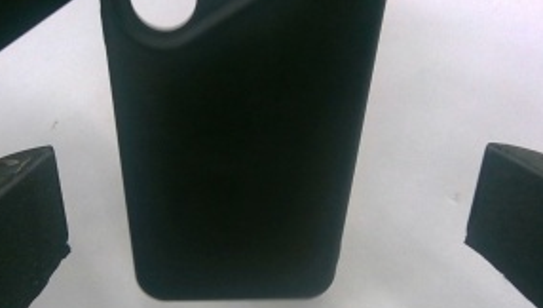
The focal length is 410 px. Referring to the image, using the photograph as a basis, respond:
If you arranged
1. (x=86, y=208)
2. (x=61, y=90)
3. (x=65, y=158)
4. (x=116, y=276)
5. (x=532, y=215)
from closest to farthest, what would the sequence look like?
1. (x=532, y=215)
2. (x=116, y=276)
3. (x=86, y=208)
4. (x=65, y=158)
5. (x=61, y=90)

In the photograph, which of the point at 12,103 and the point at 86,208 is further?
the point at 12,103

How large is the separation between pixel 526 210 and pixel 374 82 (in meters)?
0.188

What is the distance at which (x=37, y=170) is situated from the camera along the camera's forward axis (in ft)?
0.246

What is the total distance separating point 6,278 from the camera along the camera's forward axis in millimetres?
65

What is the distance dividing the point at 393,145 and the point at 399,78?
0.166ft

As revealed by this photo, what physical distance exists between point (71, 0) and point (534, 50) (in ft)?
1.374

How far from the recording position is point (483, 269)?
0.183m

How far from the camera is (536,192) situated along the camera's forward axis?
7.9 cm

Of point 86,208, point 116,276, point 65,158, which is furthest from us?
point 65,158

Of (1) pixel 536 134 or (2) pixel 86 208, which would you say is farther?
(2) pixel 86 208

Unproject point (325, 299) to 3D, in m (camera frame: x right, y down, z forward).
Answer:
(0.024, 0.066, 0.189)

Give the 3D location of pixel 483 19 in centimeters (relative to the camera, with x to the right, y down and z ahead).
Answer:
(13.2, -8.4, 27.2)

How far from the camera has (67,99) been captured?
1.053 ft

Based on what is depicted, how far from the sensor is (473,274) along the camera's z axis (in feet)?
0.598

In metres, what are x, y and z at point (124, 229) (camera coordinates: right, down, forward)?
(-0.087, 0.044, 0.235)

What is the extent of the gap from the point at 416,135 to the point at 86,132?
8.78 inches

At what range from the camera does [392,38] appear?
0.917 ft

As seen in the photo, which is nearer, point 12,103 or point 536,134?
point 536,134

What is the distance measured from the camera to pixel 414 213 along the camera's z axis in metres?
0.204

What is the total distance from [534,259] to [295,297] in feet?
0.406

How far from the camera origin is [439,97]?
0.243 meters

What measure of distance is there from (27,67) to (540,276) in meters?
0.410
